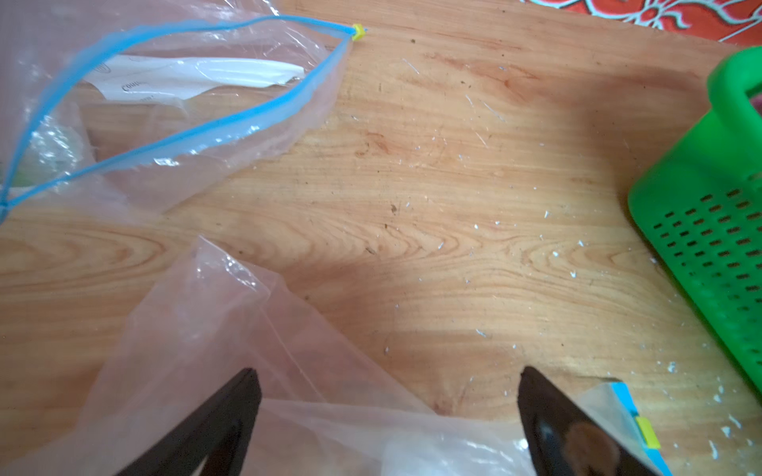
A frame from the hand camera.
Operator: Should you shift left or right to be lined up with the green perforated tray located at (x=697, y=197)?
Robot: right
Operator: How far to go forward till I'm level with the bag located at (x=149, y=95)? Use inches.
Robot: 6.0 in
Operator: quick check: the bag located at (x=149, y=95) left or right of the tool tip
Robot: left
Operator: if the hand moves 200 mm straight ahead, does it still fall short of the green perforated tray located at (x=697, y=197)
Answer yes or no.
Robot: no
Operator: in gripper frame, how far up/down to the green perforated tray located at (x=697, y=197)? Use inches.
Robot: up by 1.0 in
